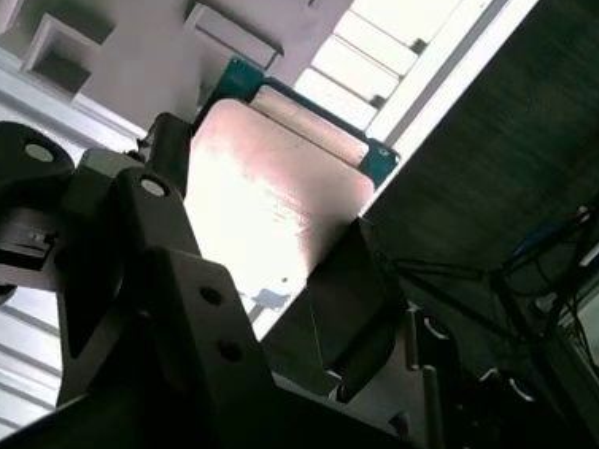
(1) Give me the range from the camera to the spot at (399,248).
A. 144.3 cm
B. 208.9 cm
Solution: A. 144.3 cm
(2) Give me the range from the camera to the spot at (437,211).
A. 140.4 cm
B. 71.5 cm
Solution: A. 140.4 cm
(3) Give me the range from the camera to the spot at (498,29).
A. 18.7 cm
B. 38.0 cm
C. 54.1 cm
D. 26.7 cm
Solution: B. 38.0 cm
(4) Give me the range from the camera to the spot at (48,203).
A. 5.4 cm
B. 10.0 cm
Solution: B. 10.0 cm
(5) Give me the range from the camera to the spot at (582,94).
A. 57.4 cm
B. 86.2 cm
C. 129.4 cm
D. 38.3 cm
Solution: C. 129.4 cm
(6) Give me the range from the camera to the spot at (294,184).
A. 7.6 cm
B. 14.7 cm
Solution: B. 14.7 cm
